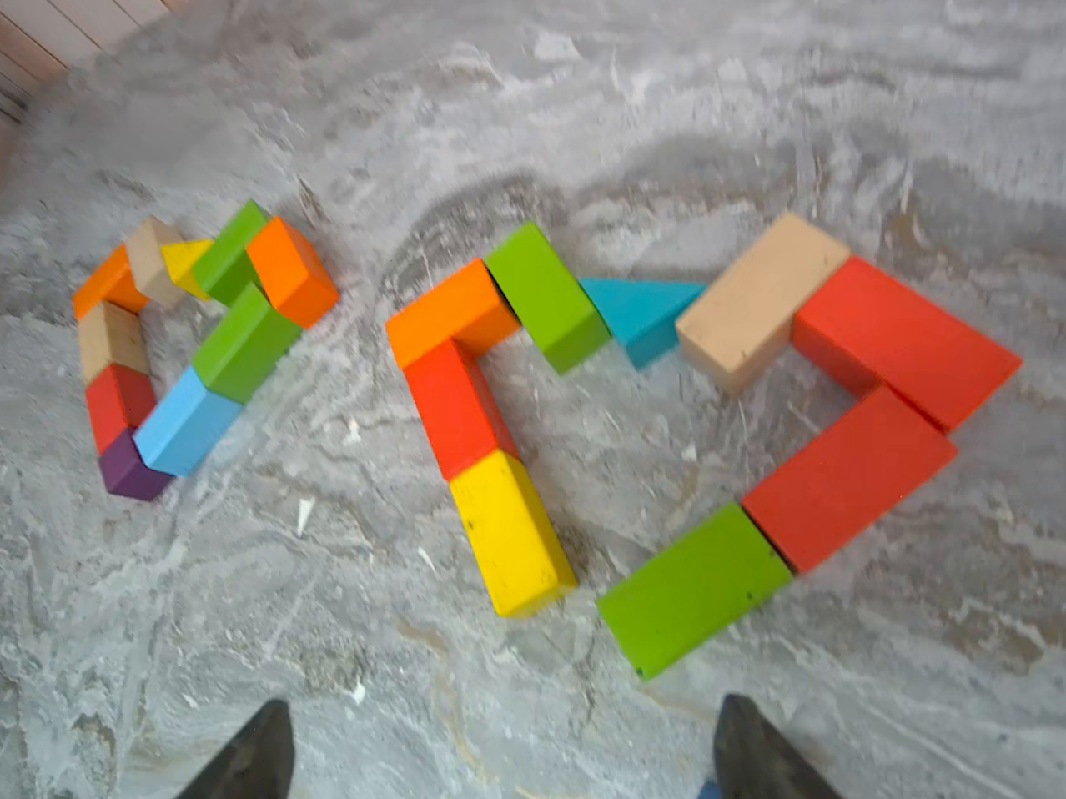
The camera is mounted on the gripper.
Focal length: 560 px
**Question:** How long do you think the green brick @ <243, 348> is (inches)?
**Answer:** 2.3 in.

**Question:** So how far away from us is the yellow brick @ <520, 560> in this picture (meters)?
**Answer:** 0.223 m.

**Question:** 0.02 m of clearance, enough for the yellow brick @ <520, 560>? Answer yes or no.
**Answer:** No.

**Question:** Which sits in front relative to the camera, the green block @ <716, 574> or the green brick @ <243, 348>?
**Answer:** The green block.

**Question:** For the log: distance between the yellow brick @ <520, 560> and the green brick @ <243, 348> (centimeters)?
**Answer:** 21.7 cm.

